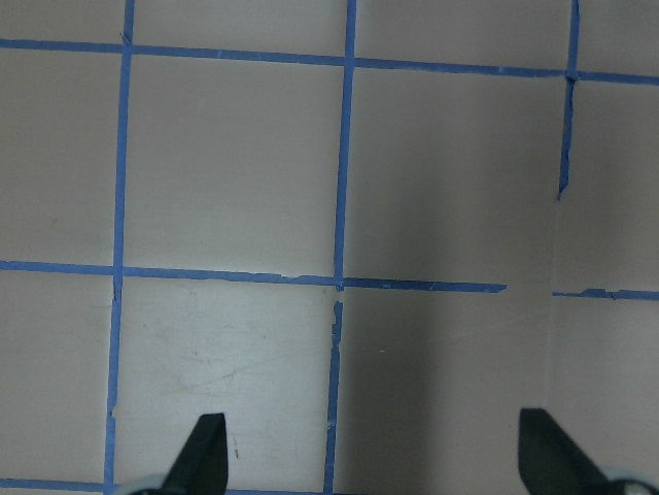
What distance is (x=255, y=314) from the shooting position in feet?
1.715

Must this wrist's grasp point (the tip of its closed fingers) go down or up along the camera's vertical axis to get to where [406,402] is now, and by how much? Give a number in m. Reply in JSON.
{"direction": "down", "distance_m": 0.112}

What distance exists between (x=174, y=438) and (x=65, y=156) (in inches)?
12.95

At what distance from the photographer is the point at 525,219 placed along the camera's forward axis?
1.731ft

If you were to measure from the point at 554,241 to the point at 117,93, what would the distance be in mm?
504

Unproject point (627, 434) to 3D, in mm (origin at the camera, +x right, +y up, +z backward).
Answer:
(332, -208, -535)

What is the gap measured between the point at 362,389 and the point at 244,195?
249mm

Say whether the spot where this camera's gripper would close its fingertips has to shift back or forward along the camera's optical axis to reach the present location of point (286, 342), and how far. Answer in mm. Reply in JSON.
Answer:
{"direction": "forward", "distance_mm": 364}

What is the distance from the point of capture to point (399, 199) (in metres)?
0.524

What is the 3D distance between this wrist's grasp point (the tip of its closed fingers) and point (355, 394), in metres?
0.381

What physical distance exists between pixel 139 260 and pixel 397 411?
0.328m

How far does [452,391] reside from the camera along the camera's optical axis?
20.84 inches

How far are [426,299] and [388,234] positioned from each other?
0.083 metres

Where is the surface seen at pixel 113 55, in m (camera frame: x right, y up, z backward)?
(-0.236, 0.209, -0.514)

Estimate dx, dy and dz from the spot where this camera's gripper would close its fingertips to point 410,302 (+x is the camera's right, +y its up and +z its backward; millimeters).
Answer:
(73, -1, -366)

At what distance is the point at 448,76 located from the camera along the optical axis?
52.3 cm

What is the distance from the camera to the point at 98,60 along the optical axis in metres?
0.514

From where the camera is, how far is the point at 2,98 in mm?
512

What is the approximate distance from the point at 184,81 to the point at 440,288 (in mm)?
357

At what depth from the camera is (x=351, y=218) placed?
0.523m

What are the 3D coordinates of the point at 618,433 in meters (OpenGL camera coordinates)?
(0.322, -0.207, -0.535)

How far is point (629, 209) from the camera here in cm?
53.0
